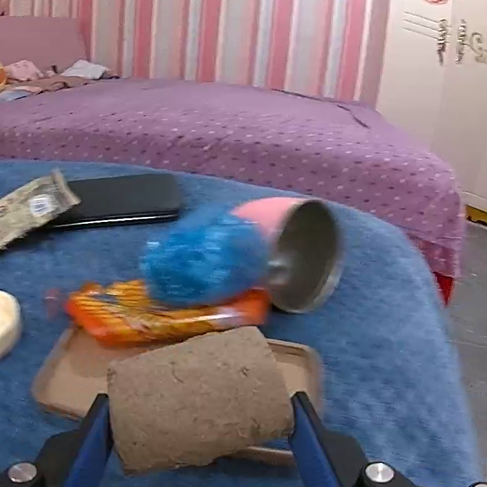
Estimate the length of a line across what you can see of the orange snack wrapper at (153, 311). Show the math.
Real size ≈ 12.1 cm
Edge pixels: (71, 317), (269, 303)
Size in pixels = √((269 − 71)² + (317 − 303)²) = 198 px
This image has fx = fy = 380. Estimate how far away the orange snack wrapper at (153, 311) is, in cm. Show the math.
Depth = focal length × real size / size in pixels = 380 × 12.1 / 198 = 23.2 cm
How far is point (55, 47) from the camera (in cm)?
216.9
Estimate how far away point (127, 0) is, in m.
2.24
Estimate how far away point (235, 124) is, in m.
0.94
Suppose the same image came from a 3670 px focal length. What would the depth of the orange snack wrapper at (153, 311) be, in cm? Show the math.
Depth = focal length × real size / size in pixels = 3670 × 12.1 / 198 = 224.3 cm
